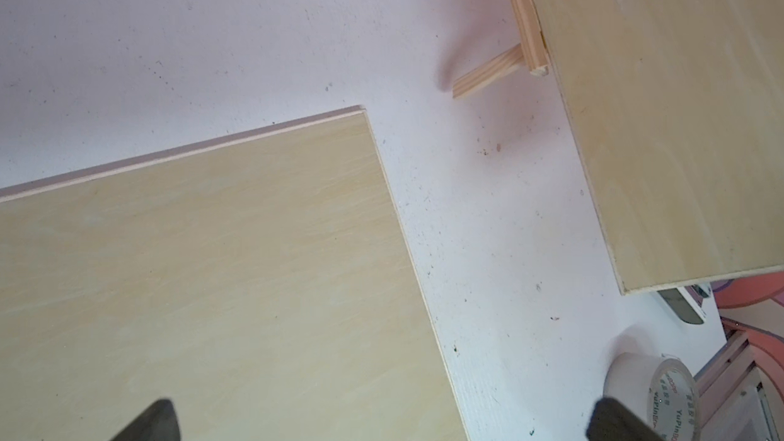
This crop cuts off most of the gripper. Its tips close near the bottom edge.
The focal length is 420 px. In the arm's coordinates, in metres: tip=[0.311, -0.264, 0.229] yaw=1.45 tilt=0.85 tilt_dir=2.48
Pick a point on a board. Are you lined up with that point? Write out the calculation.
Board: pixel (206, 276)
Where the gripper would land if lowered straight down: (218, 337)
Error right in the image ≈ -0.010 m
Error up in the image ≈ 0.036 m
Image right, in the arm's axes = (cos(yaw), sin(yaw)) = (cos(1.45), sin(1.45)) = (0.121, 0.993)
Image up, in the arm's axes = (-sin(yaw), cos(yaw)) = (-0.993, 0.121)
Move = error right × image right + error up × image up = -0.010 × (0.121, 0.993) + 0.036 × (-0.993, 0.121) = (-0.037, -0.006) m
Goal = tip + move = (0.311, -0.264) + (-0.037, -0.006) = (0.274, -0.270) m
Distance to move = √((-0.037)² + (-0.006)²) = 0.037 m
Lined up (within 0.02 m)? 0.037 ≥ 0.02, so no
